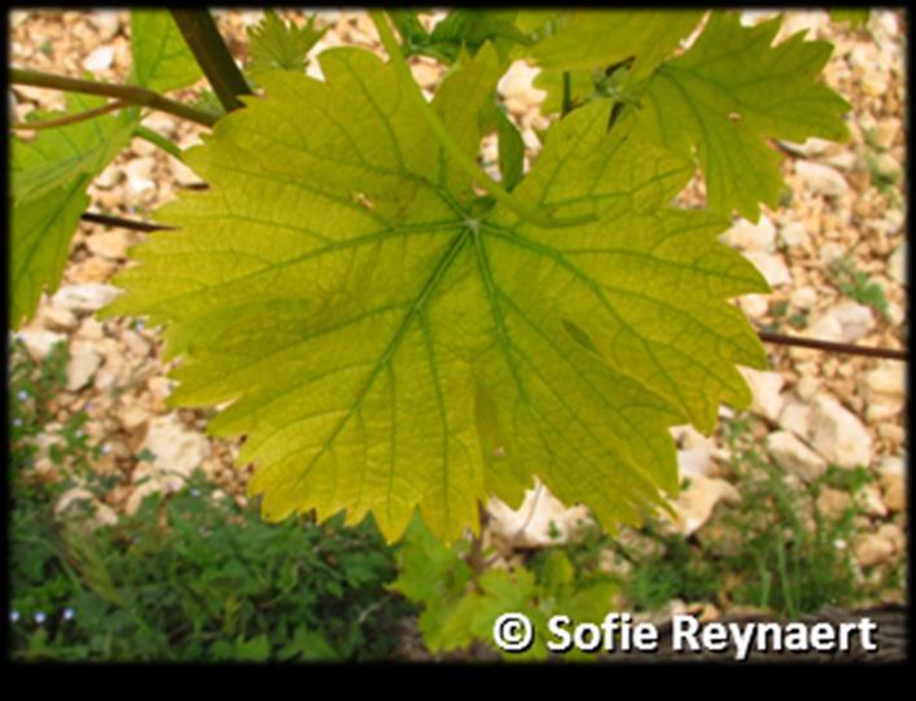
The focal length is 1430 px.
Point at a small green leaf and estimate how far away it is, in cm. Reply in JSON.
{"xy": [56, 197], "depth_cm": 30.5}
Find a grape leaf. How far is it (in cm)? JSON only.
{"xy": [438, 303], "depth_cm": 28.9}
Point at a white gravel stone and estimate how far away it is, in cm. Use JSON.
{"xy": [535, 520], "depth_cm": 66.0}
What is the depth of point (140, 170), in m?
0.763
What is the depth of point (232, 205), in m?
0.277
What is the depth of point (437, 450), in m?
0.292
